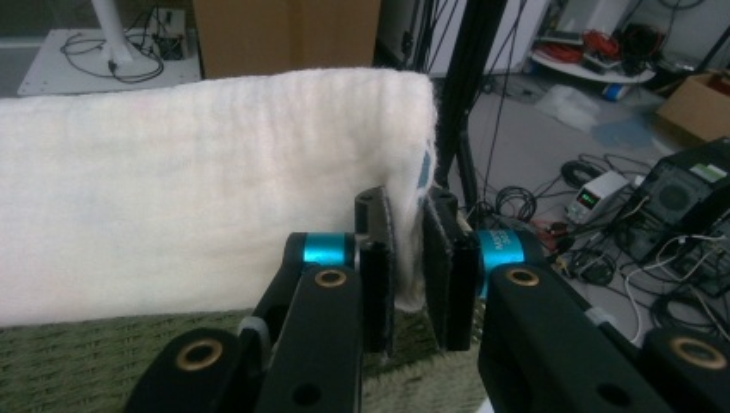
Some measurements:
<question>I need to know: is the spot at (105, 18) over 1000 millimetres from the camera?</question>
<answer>Yes</answer>
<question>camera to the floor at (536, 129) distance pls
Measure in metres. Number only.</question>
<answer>1.995</answer>
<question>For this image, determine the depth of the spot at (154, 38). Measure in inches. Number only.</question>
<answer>68.3</answer>
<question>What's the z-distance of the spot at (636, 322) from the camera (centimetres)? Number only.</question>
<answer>116.1</answer>
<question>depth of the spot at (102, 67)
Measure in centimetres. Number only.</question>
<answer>165.1</answer>
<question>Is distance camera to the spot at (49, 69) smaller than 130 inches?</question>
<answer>Yes</answer>
